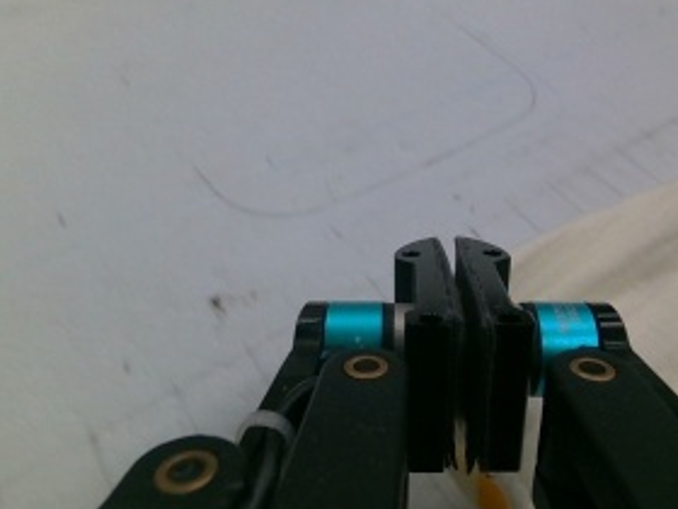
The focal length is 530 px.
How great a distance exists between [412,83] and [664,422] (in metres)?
0.19

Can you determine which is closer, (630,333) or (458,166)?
(630,333)

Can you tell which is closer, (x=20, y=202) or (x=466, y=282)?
(x=466, y=282)

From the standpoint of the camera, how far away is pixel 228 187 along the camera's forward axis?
0.581ft

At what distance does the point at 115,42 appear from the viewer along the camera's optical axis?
0.753 feet

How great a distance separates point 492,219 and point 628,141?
0.263 ft

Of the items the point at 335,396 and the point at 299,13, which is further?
the point at 299,13

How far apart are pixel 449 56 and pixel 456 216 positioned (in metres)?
0.10

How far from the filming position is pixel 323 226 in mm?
168

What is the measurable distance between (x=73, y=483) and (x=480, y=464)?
90 millimetres

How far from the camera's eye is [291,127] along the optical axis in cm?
19.8

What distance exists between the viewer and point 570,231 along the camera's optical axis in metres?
0.17

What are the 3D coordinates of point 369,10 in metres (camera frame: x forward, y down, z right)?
(0.257, -0.119, 0.015)

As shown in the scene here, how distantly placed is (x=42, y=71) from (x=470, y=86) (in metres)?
0.17

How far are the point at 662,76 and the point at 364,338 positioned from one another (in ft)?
0.77

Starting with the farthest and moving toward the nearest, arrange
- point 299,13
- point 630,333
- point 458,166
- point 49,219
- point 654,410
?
1. point 299,13
2. point 458,166
3. point 49,219
4. point 630,333
5. point 654,410

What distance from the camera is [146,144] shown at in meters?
0.19

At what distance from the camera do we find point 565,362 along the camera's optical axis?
0.07 m

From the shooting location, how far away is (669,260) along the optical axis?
0.16 metres

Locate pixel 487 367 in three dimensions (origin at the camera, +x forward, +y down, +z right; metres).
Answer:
(0.076, 0.017, 0.022)

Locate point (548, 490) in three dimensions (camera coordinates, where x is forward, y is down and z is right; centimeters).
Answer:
(7.1, 3.3, 2.9)

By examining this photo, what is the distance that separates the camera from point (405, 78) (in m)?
0.22

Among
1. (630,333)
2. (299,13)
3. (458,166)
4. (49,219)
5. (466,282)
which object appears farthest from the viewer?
(299,13)
